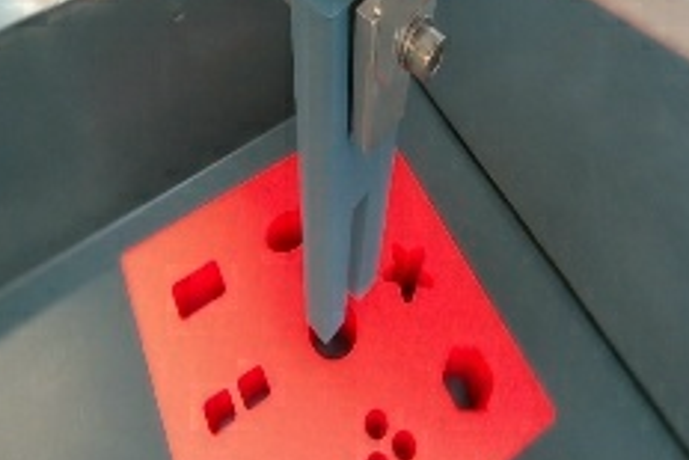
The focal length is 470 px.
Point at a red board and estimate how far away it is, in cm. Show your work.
Pixel: (429, 396)
Edges: (174, 459), (476, 282)
Span in pixels = sqrt((476 - 174)^2 + (459 - 282)^2) = 350 px
Actual span: about 22.7 cm
Distance from the camera = focal length * actual span / span in pixels = 470 * 22.7 / 350 = 30.5 cm
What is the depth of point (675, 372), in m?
0.340
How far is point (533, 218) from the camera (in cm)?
41.0
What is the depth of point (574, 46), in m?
0.387
